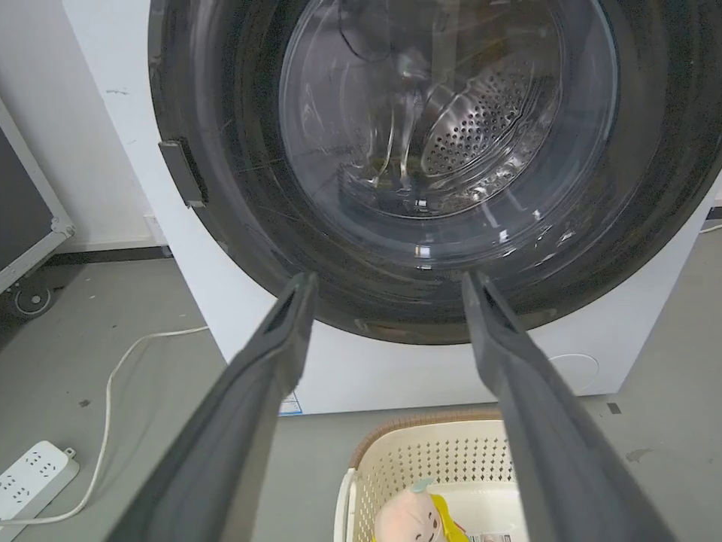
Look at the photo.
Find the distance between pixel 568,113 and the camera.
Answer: Approximately 35.6cm
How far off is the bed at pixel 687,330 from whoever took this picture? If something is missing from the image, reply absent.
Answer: absent
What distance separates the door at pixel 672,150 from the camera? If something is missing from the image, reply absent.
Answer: Approximately 29.2cm
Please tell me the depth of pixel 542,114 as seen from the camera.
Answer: Approximately 36.7cm
